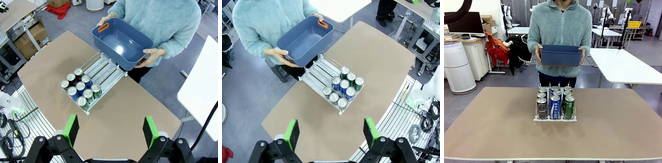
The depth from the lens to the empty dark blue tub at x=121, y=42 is 676mm.
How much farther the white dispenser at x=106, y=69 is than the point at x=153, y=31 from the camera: 253mm.
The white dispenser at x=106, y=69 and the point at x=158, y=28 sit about 438mm from each other.
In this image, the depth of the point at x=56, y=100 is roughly 757mm.
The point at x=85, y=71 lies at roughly 834mm from the camera.
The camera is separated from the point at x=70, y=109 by 739mm.
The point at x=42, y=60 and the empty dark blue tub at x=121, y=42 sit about 630mm from each other.
